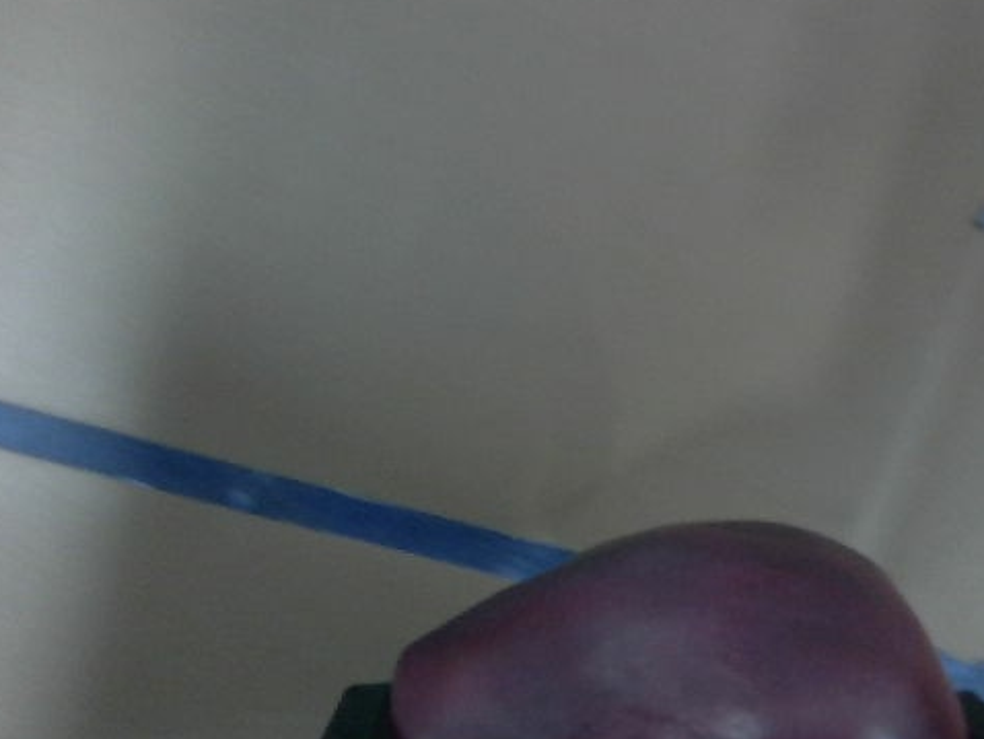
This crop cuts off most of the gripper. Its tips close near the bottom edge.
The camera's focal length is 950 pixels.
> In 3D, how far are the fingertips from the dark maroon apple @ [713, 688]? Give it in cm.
3
